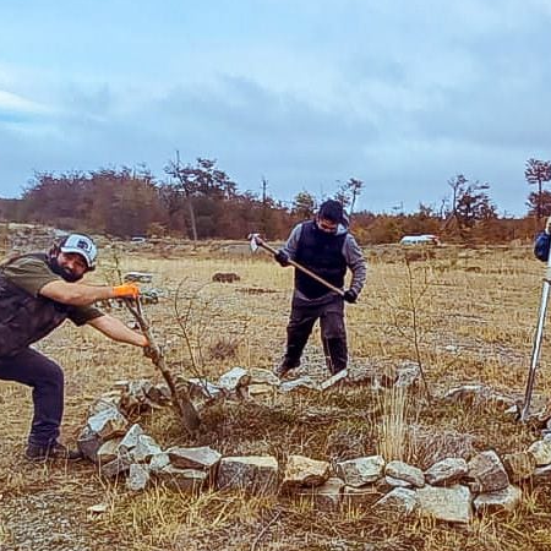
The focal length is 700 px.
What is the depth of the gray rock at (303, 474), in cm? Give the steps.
Edge pixels: (282, 472), (330, 472)
True size ~ 27.4 cm
Size in pixels = 330 - 282 = 48 px
Depth = focal length * true size / size in pixels = 700 * 27.4 / 48 = 399.6 cm
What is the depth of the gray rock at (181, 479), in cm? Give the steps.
Edge pixels: (154, 473), (209, 481)
True size ~ 32.8 cm
Size in pixels = sqrt((209 - 154)**2 + (481 - 473)**2) = 56 px
Depth = focal length * true size / size in pixels = 700 * 32.8 / 56 = 410.0 cm
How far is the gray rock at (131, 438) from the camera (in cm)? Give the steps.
Edge pixels: (140, 425), (121, 452)
True size ~ 21.2 cm
Size in pixels = sqrt((140 - 121)**2 + (452 - 425)**2) = 33 px
Depth = focal length * true size / size in pixels = 700 * 21.2 / 33 = 449.7 cm
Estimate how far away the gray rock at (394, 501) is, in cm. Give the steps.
Edge pixels: (376, 503), (417, 503)
True size ~ 22.8 cm
Size in pixels = 417 - 376 = 41 px
Depth = focal length * true size / size in pixels = 700 * 22.8 / 41 = 389.3 cm
